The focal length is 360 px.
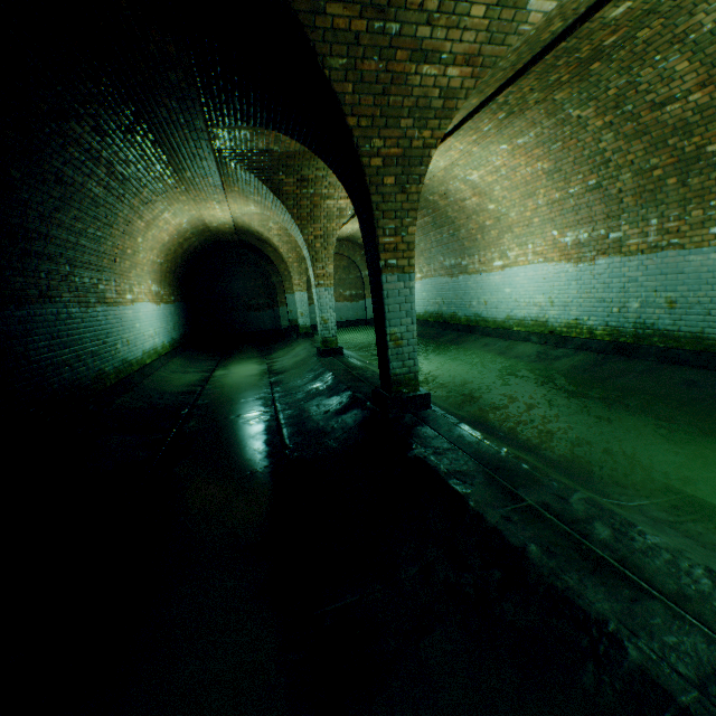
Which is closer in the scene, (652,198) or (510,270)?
(652,198)

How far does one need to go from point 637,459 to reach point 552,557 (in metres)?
2.73

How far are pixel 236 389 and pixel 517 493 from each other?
7.46 meters

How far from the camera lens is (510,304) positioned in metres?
9.60

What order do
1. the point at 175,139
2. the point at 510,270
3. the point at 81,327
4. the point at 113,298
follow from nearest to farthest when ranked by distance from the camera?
the point at 175,139 → the point at 81,327 → the point at 113,298 → the point at 510,270

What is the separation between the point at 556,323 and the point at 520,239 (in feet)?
7.46

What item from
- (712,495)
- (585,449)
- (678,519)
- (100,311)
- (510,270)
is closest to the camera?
(678,519)

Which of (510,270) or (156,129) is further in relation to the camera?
(510,270)

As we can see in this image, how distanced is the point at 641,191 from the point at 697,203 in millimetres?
861

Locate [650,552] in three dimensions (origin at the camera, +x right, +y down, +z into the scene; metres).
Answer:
(1.70, 1.13, 2.08)

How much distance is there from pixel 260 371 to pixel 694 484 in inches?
381

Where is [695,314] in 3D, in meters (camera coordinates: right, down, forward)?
(5.26, -0.67, 5.59)

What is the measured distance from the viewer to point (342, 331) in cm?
1986

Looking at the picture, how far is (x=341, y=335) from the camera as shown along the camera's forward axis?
18.3m

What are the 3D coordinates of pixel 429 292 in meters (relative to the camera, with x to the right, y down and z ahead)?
(2.77, -2.55, 13.97)

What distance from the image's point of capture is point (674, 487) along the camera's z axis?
10.6ft

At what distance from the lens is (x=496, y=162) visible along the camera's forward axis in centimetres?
777

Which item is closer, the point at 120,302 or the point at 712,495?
the point at 712,495

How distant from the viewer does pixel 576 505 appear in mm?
2557

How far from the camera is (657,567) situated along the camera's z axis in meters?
1.97

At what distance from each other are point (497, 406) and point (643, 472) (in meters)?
2.59

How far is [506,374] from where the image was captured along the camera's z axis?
7898 millimetres

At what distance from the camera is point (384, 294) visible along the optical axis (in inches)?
176
